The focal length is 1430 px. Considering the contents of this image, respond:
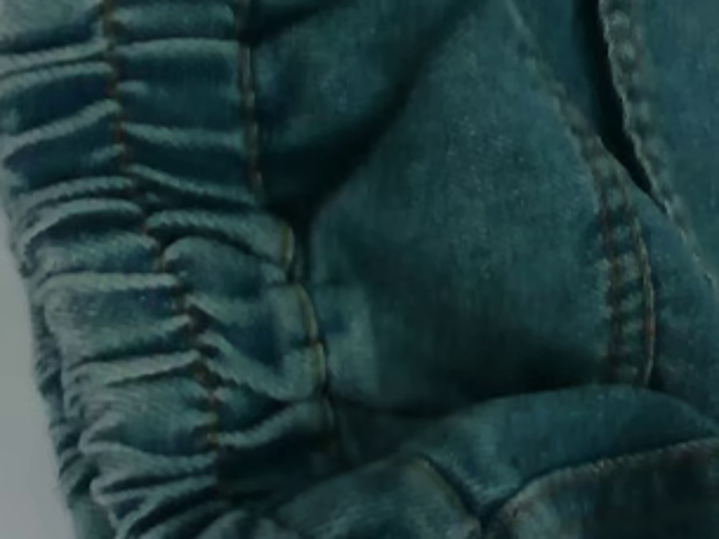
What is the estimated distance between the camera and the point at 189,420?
19.3cm

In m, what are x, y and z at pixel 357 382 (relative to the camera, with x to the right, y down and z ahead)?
(0.000, 0.017, 0.209)

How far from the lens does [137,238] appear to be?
19.8 centimetres

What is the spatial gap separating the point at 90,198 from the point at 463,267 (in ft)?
0.182

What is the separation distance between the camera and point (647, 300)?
23.0cm

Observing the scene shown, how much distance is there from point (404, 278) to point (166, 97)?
43 mm

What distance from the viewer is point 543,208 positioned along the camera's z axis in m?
0.221

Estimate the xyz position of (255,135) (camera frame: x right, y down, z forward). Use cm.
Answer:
(-1.5, -1.9, 20.6)

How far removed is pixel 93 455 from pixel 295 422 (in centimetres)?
2.8

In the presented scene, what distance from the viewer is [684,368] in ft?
0.771

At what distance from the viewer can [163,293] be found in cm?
19.7

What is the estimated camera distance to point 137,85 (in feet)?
0.655

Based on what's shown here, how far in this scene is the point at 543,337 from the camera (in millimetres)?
219

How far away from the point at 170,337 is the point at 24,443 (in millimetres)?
26

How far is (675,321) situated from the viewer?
234 millimetres

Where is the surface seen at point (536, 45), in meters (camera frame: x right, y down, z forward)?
(0.029, -0.037, 0.238)

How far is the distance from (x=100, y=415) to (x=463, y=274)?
5.8 centimetres

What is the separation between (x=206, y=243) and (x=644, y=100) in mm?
107
